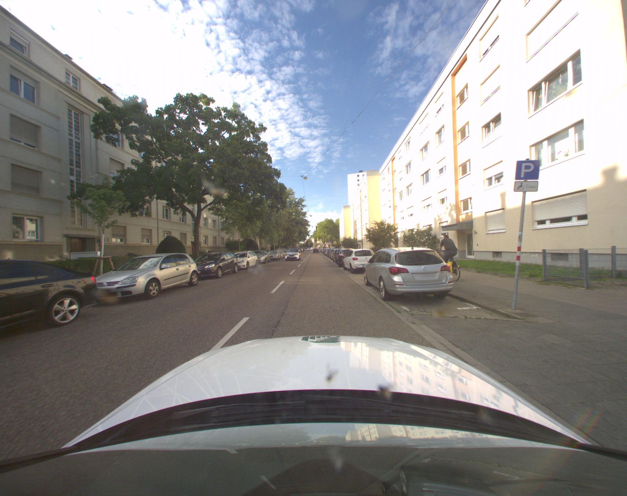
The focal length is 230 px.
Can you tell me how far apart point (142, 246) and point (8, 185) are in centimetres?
1144

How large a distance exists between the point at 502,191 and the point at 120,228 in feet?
101

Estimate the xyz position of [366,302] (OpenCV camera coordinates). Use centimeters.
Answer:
(133, 151, 642)

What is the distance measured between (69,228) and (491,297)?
26.0 meters

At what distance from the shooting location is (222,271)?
43.9 ft

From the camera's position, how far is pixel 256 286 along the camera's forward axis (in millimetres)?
9570

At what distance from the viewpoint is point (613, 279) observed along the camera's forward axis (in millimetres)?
7652

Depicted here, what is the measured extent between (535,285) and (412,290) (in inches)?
197

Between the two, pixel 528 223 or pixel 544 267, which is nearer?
pixel 544 267

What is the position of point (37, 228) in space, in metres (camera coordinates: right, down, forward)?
(-19.03, -1.21, 15.95)

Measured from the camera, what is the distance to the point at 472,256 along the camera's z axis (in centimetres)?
1790

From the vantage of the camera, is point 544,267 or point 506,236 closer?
point 544,267

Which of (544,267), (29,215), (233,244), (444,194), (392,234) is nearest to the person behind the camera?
(544,267)

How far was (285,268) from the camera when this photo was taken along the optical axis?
59.4 ft

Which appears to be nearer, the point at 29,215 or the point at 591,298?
the point at 591,298

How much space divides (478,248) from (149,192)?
23212 millimetres

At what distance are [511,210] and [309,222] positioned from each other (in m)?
58.7

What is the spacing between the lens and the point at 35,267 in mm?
4620

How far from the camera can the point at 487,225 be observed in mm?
15184

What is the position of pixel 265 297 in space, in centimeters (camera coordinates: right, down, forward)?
(-165, 158, 741)

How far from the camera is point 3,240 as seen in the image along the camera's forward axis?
13788 mm

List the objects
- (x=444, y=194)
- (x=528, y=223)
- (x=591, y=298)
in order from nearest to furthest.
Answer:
(x=591, y=298) < (x=528, y=223) < (x=444, y=194)

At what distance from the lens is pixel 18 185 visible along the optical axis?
48.3 feet
